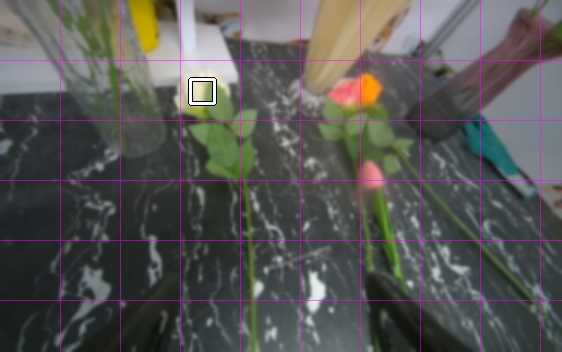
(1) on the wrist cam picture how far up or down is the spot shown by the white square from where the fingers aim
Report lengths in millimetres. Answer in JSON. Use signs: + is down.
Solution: {"down_mm": -56}
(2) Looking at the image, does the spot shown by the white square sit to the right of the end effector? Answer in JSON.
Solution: {"result": false}
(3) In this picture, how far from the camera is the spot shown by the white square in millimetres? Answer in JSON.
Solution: {"result_mm": 287}
